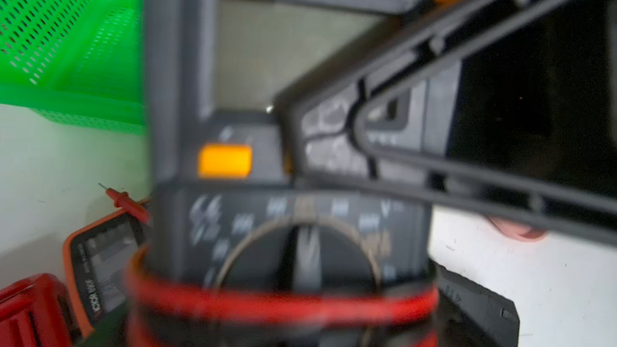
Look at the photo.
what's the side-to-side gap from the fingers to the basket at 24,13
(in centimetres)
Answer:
26.7 centimetres to the left
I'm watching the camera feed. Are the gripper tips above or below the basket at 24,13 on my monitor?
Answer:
Below
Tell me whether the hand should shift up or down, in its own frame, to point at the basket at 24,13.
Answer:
Up
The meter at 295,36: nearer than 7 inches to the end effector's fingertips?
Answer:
Yes
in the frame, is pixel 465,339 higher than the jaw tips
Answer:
No
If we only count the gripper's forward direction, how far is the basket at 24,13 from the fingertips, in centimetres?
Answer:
~25.4 centimetres
